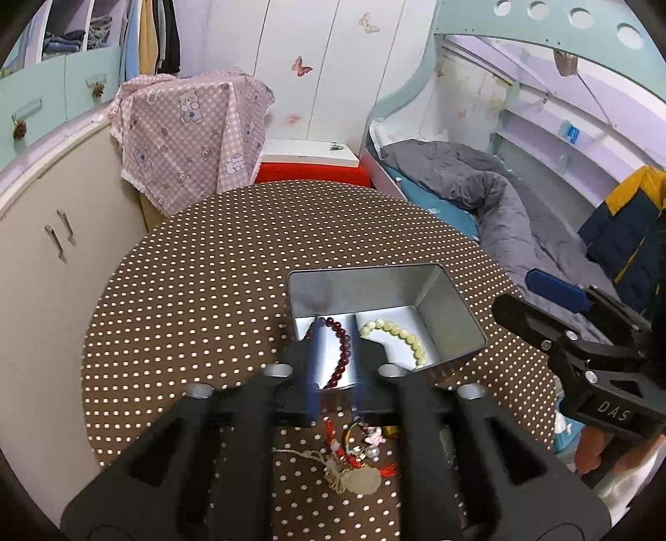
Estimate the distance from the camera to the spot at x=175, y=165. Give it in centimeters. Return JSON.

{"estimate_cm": 76.9}

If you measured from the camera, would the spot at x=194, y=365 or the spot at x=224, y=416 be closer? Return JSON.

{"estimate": "spot at x=224, y=416"}

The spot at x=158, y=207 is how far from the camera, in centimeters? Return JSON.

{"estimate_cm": 84.5}

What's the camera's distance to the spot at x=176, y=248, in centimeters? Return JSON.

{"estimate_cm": 26.5}

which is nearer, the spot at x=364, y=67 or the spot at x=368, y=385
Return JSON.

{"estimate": "spot at x=368, y=385"}

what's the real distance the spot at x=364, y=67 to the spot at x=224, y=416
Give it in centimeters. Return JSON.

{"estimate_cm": 170.1}

